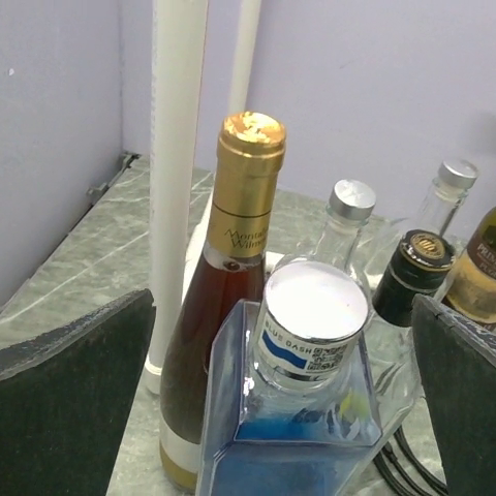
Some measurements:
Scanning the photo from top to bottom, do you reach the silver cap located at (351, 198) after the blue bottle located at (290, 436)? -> no
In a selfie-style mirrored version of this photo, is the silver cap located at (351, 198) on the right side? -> no
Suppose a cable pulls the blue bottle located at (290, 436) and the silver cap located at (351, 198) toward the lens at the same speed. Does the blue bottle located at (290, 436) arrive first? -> yes
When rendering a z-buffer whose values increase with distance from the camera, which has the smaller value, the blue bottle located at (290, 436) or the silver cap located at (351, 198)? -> the blue bottle
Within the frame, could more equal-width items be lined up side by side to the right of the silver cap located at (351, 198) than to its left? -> no
